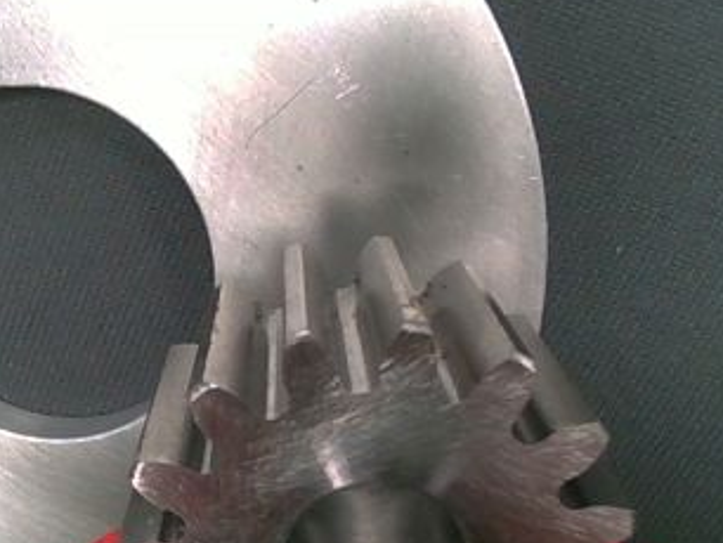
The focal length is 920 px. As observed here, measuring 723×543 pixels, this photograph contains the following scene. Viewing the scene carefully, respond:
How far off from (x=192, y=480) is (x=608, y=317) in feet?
0.253

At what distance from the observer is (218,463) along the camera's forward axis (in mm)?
70

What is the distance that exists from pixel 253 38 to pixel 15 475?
2.93 inches

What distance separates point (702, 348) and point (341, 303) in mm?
66

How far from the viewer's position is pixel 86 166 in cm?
12.6

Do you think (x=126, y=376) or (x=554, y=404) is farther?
(x=126, y=376)

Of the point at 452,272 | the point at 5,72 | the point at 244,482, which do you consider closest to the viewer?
the point at 244,482

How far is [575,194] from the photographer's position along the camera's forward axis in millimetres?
126

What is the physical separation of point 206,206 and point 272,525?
60 millimetres

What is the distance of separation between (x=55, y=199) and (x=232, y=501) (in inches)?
2.82

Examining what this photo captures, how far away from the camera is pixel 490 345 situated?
7.3 cm

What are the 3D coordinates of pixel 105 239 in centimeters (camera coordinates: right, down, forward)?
(-3.7, -0.5, 12.9)

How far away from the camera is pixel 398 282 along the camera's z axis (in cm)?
8.1

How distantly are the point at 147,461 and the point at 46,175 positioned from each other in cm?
7.0

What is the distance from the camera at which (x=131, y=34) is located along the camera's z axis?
0.116 metres

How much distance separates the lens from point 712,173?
126mm

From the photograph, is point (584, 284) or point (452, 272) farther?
point (584, 284)

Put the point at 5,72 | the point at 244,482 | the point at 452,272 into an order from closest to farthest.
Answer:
1. the point at 244,482
2. the point at 452,272
3. the point at 5,72

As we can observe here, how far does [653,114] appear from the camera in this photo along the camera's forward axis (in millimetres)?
124

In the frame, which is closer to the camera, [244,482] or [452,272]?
[244,482]

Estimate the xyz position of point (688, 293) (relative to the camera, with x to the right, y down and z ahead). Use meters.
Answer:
(0.044, 0.003, 0.130)

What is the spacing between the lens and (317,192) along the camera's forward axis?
4.77 inches

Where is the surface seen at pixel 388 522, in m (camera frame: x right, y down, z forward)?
(0.002, 0.020, 0.072)
